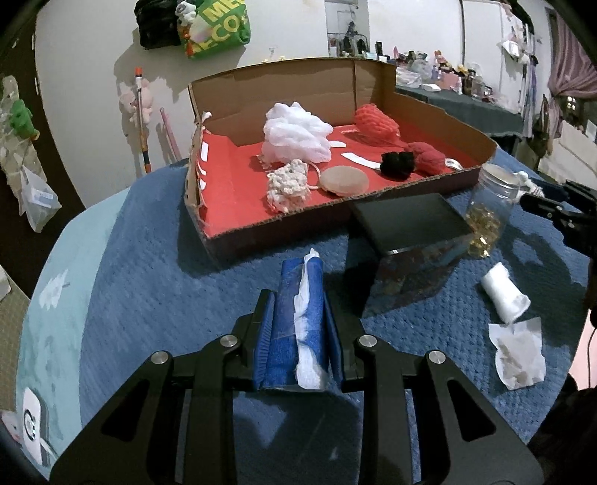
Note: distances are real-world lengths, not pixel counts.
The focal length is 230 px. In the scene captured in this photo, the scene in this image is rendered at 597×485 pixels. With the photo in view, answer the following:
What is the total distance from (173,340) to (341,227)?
0.164 metres

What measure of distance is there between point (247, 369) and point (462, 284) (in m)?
0.170

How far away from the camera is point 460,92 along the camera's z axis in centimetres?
94.5

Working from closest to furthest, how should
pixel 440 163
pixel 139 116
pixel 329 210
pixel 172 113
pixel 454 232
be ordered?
pixel 454 232, pixel 329 210, pixel 440 163, pixel 139 116, pixel 172 113

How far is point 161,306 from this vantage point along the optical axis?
0.514 feet

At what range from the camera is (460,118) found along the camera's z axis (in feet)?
2.407

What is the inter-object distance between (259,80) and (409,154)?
0.252 meters

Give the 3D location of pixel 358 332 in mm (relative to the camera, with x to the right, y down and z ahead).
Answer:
(24, 36, 81)

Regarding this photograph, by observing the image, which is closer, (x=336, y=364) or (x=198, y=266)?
(x=336, y=364)

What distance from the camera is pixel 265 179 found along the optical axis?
27.2 centimetres

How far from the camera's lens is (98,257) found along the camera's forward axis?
0.215 m

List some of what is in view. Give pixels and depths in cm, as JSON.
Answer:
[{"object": "blue cloth roll", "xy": [295, 327], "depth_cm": 9.7}]

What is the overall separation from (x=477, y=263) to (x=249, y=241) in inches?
7.80

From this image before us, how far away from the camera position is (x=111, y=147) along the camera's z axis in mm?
914

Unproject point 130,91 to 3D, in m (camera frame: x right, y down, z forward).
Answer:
(-0.836, -0.742, 0.753)

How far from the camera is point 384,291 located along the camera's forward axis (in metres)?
0.122

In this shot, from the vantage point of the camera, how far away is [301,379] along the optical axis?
0.077 m

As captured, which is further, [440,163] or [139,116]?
[139,116]
